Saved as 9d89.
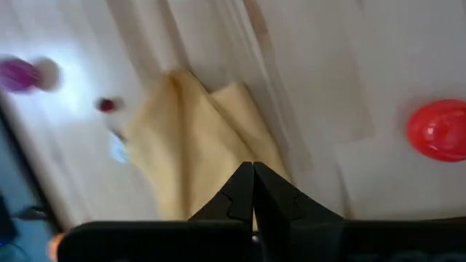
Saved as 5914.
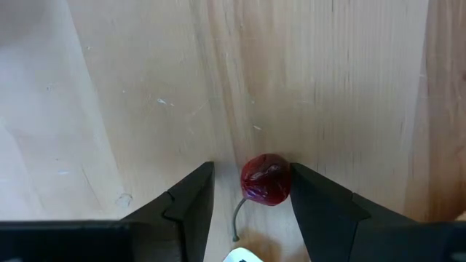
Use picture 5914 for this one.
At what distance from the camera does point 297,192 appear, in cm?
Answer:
Point 297,192 sits 9.4cm from the camera.
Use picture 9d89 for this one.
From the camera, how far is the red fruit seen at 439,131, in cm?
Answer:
The depth of the red fruit seen at 439,131 is 19.8cm.
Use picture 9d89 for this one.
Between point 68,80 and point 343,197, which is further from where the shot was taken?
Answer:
Comparing point 343,197 with point 68,80, the object at greater depth is point 68,80.
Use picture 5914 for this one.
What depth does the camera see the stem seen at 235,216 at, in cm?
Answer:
The distance between the lens and the stem seen at 235,216 is 11.3cm.
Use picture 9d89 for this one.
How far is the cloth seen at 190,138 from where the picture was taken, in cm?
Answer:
The cloth seen at 190,138 has a depth from the camera of 28.3cm.
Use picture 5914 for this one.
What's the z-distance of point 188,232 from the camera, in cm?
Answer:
Measured from the camera, point 188,232 is 6.3cm away.
